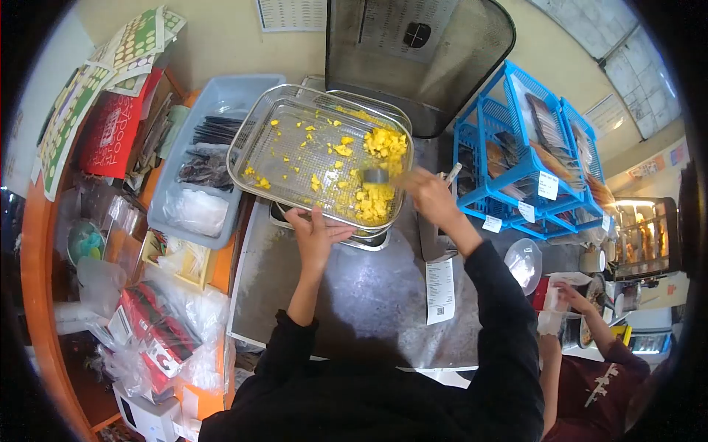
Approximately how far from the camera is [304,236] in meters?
0.372

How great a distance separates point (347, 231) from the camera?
1.395 feet

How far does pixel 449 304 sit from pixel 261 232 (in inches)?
20.06

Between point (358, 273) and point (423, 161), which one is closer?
point (358, 273)

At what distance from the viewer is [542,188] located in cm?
26.4

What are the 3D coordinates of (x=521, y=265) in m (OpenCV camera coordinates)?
(0.514, 0.139, 0.527)

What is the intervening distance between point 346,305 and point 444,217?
1.004 ft

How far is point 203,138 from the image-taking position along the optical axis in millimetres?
522

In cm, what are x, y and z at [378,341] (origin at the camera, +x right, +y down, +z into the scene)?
(7.2, 29.6, 49.1)

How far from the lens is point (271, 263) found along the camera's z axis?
1.676 feet

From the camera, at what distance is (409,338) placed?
0.502 meters

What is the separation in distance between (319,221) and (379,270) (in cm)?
22.4

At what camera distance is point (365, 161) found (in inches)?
20.45

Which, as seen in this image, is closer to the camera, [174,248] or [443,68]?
[174,248]

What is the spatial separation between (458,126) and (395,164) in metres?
0.282

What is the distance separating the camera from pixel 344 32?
449 millimetres

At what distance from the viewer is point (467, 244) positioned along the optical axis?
35.4 centimetres

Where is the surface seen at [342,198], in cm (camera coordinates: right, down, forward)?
(-1.4, -4.6, 48.8)

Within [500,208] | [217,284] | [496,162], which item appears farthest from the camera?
[500,208]

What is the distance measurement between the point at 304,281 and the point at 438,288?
1.161ft

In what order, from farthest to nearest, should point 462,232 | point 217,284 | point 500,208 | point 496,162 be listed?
1. point 500,208
2. point 217,284
3. point 496,162
4. point 462,232

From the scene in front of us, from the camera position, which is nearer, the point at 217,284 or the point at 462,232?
the point at 462,232

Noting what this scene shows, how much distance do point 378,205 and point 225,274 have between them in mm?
415
